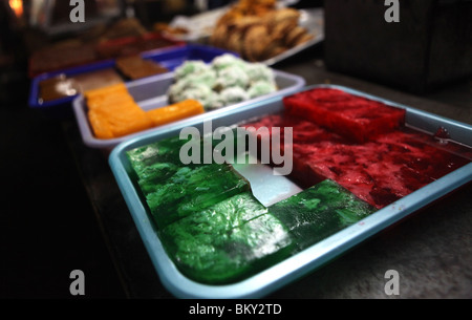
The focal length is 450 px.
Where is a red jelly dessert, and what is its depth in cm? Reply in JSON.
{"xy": [365, 160], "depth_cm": 41.8}
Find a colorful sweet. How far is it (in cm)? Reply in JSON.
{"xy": [227, 241], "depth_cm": 32.6}
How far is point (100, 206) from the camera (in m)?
0.463
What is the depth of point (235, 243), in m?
0.324
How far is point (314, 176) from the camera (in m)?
0.409
